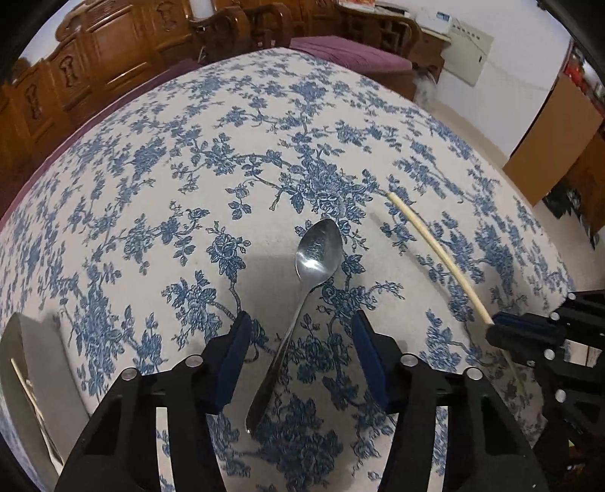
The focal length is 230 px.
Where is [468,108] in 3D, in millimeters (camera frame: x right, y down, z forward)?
(1085, -973, 988)

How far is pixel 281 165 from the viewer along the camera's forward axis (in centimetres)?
19.6

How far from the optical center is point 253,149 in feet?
0.68

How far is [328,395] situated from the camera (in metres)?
0.12

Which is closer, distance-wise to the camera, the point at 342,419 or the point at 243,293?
the point at 342,419

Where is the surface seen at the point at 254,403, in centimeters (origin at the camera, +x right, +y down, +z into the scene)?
(-2.9, 8.7, 11.8)

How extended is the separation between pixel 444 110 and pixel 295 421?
180.2 centimetres

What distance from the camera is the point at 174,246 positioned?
0.16 m

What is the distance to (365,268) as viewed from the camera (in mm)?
156

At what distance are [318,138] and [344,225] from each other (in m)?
0.11

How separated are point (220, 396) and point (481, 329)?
183 mm

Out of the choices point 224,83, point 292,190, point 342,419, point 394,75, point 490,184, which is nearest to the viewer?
point 342,419

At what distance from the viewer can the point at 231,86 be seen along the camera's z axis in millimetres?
280

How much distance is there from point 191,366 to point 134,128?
361mm

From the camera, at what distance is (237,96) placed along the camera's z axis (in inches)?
10.28

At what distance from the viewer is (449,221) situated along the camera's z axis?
0.18 meters

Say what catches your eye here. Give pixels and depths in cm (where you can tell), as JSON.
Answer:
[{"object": "blue-flowered tablecloth", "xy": [265, 132], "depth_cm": 21.9}, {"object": "grey utensil tray", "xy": [34, 379]}, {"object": "steel spoon", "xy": [313, 265], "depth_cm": 14.5}, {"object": "chopstick", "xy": [436, 249], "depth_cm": 12.6}]

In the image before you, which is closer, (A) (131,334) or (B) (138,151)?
(A) (131,334)
